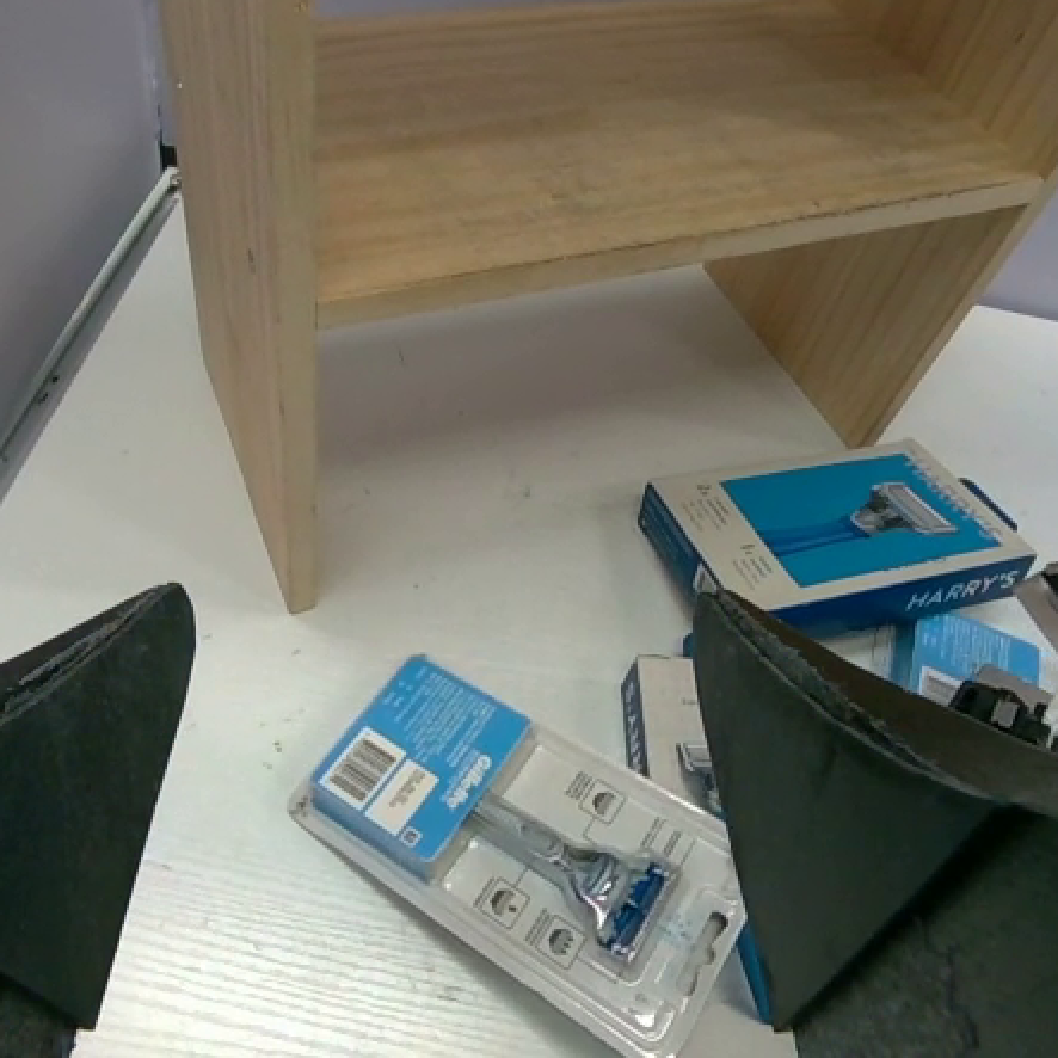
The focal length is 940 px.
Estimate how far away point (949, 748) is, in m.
0.083
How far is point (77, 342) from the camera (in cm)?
64.1
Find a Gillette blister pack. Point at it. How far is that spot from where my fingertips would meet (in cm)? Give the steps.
Where the fingertips would meet: pixel (445, 604), depth ≈ 14.9 cm
Gillette blister pack: pixel (569, 868), depth ≈ 40.6 cm
Ahead = object depth - fingertip depth = 40.6 - 14.9 = 25.7 cm
Right of the fingertips ≈ 4.5 cm
Down from the fingertips ≈ 14.4 cm
Straight-line distance = √(ahead² + right² + down²) = √(25.7² + 4.5² + 14.4²) = 29.8 cm
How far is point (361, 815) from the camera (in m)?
0.415
